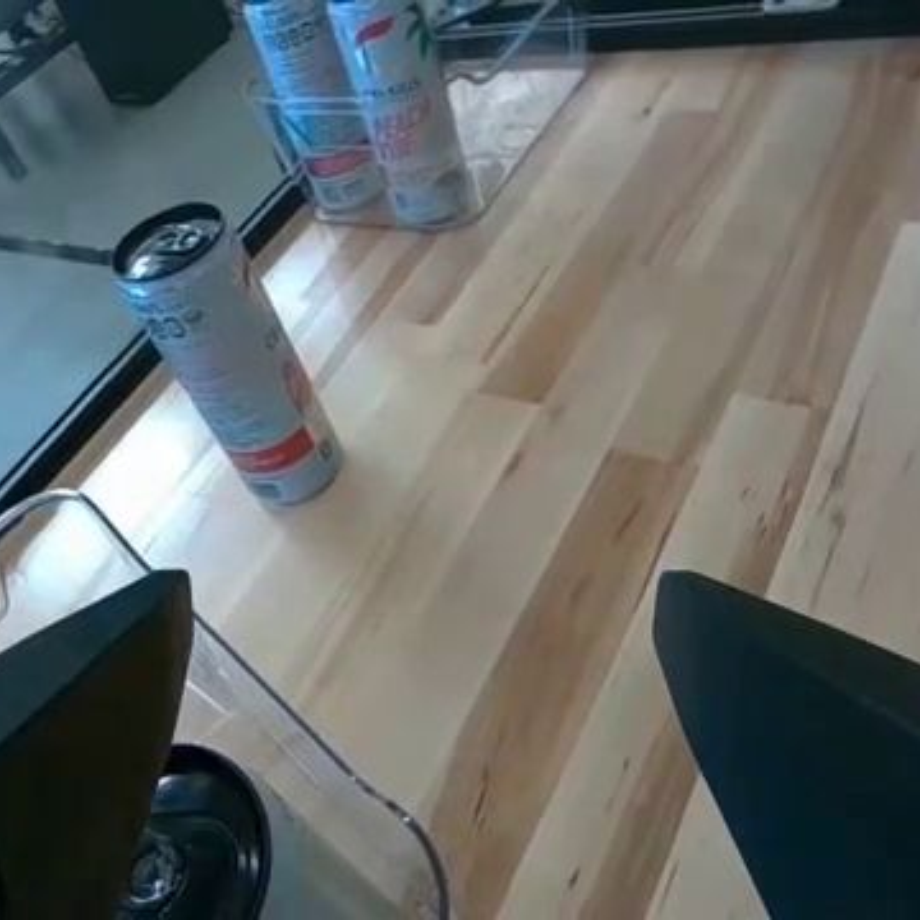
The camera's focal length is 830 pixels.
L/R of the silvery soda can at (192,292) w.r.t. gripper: left
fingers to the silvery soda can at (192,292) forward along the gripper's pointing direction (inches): 10
